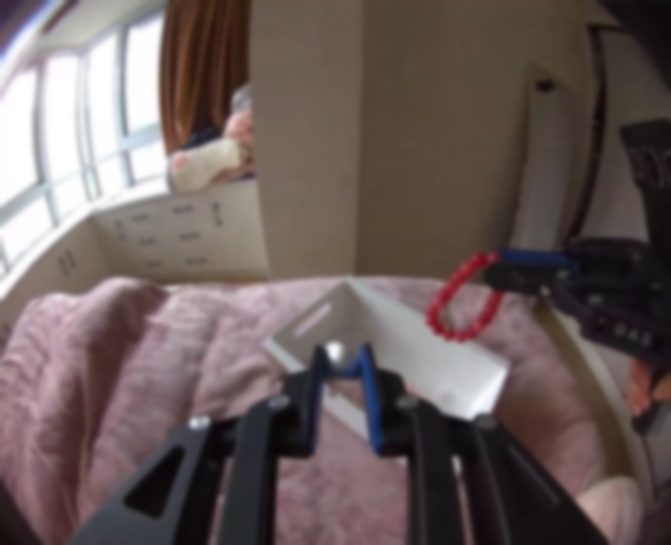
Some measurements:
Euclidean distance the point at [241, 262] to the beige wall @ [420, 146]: 45 inches
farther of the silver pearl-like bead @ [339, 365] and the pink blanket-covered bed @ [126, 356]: the pink blanket-covered bed
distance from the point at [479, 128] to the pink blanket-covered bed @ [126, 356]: 54 inches
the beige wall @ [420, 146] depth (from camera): 34 inches
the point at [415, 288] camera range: 21 inches
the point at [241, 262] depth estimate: 57 inches
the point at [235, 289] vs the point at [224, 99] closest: the point at [235, 289]
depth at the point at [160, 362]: 14 inches
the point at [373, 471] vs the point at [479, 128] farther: the point at [479, 128]
